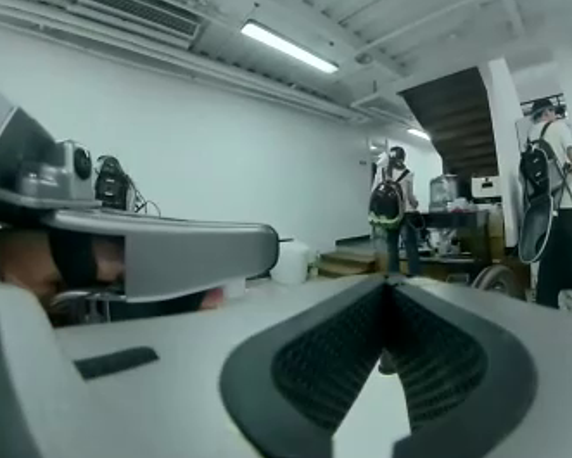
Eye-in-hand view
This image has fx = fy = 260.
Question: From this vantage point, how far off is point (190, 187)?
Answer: 10.6 feet

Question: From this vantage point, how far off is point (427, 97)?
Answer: 10.3 feet

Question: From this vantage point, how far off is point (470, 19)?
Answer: 5.2 feet

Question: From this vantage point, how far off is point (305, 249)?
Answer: 11.3 feet

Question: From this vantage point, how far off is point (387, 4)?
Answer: 5.6 feet

